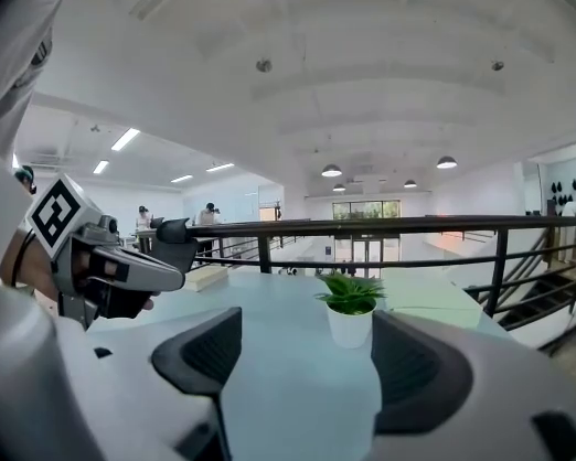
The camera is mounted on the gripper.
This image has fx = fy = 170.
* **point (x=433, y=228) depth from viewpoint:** 0.64m
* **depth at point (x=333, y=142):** 4.58m
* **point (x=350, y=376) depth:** 0.22m
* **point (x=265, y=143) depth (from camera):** 3.84m
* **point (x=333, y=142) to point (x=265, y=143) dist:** 2.15m
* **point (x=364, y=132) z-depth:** 3.97m
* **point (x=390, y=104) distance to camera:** 2.80m
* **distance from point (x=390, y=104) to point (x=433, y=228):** 3.93m
